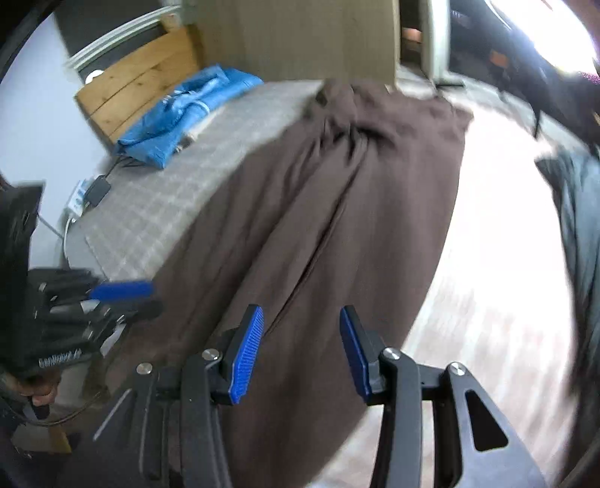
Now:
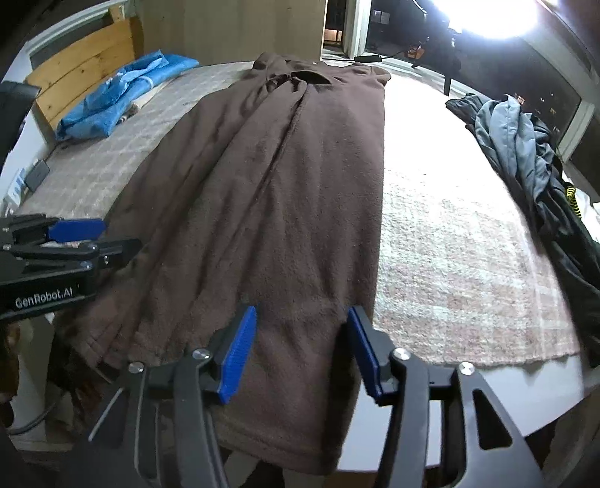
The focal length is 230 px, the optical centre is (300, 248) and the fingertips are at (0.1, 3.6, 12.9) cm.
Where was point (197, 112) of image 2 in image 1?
[242, 171]
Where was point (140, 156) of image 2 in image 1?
[185, 218]
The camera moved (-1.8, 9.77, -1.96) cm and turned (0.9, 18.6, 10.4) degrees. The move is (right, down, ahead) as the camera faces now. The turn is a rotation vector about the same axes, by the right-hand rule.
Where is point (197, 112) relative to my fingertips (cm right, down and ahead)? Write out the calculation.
In image 1: (242, 171)
Lens distortion: too large to triangulate
Depth ~ 22.4 cm
Right of the camera ~ -12.5 cm
Down from the camera ~ -16.6 cm
Offset = (right, down, depth) - fingertips = (-12.5, -16.6, 22.4) - (0.1, 3.6, 12.9) = (-12.6, -20.2, 9.5) cm
Between the fingers? no
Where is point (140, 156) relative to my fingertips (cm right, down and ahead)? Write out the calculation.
In image 1: (185, 218)
Lens distortion: too large to triangulate
Depth ~ 20.9 cm
Right of the camera ~ -19.0 cm
Down from the camera ~ -10.9 cm
Offset = (right, down, depth) - fingertips = (-19.0, -10.9, 20.9) - (0.1, 3.6, 12.9) = (-19.1, -14.5, 8.0) cm
Between the fingers? no
